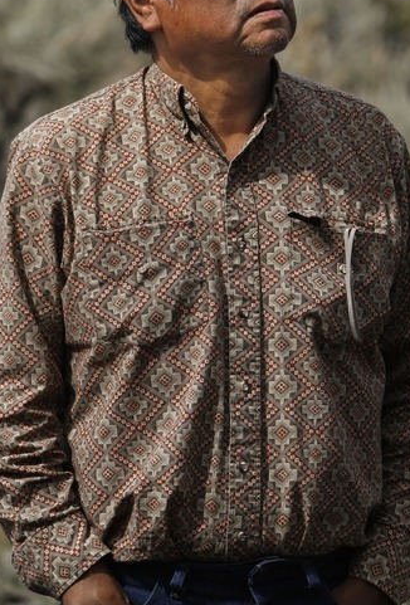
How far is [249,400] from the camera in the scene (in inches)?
187

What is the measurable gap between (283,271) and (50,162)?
0.44 m

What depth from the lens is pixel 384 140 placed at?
208 inches

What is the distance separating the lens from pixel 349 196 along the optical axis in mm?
5062

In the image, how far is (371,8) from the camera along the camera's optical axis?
23134 millimetres

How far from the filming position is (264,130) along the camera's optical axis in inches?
201

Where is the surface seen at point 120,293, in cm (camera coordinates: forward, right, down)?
(483, -14, -1)

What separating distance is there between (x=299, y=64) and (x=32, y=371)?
9.11 metres

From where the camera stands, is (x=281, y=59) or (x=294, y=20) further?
(x=281, y=59)

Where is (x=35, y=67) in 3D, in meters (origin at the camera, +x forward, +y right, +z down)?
(18.13, -1.07, -1.49)

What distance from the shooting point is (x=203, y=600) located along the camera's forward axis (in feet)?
15.8

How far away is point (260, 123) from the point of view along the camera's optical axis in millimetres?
5047

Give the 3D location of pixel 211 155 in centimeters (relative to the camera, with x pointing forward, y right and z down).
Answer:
(500, 1, -26)

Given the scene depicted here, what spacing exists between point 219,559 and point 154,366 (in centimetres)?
34

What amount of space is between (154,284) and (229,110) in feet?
1.45

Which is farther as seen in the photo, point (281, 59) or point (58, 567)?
point (281, 59)

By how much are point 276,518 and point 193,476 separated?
0.15m

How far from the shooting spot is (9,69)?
60.3 feet

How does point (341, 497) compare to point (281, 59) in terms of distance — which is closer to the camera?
point (341, 497)

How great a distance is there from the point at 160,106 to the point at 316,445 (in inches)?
28.3

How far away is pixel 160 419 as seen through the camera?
4802mm
